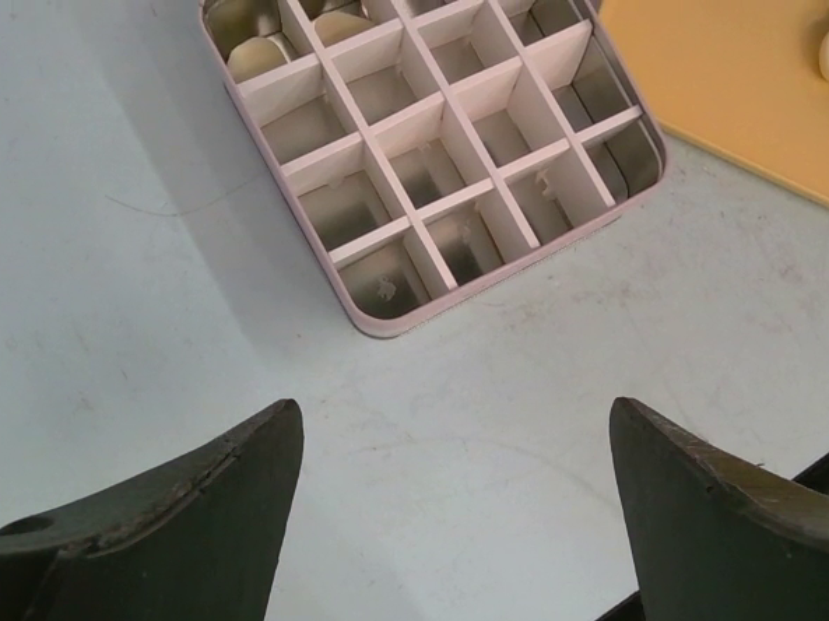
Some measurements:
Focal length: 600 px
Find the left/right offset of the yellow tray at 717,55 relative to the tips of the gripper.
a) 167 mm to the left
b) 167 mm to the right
b) 167 mm to the right
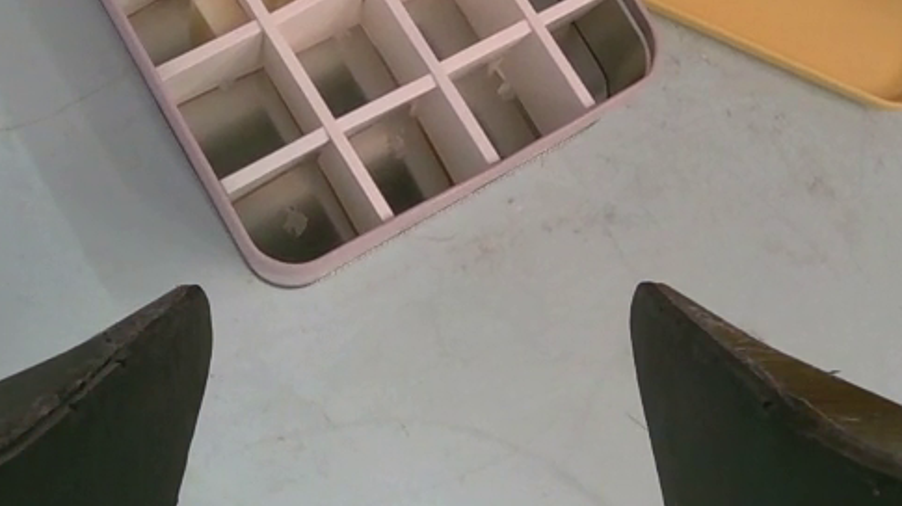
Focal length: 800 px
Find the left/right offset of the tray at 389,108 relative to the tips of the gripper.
13 mm to the left.
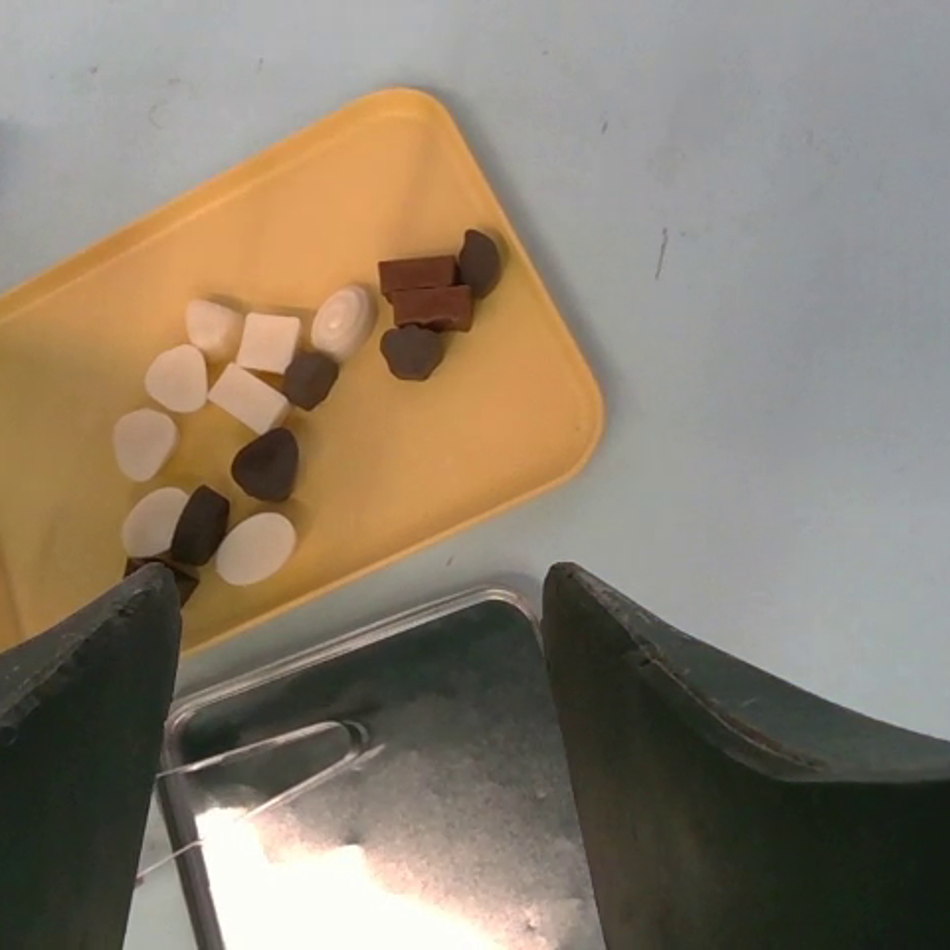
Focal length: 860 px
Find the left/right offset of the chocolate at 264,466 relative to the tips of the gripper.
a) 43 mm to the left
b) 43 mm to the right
a) 43 mm to the left
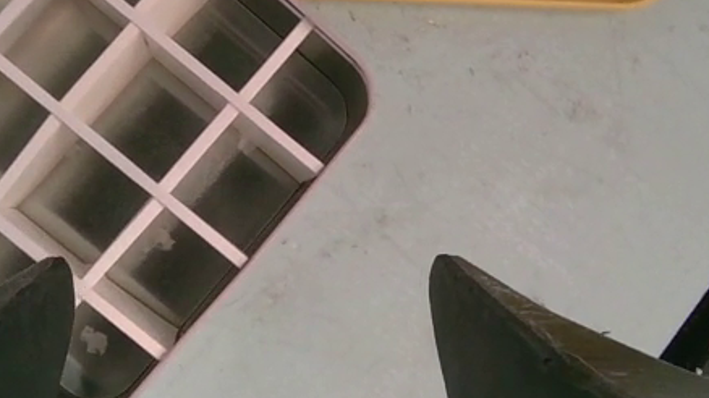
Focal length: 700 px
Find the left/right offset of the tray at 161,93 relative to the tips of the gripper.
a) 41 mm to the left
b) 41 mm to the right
a) 41 mm to the left
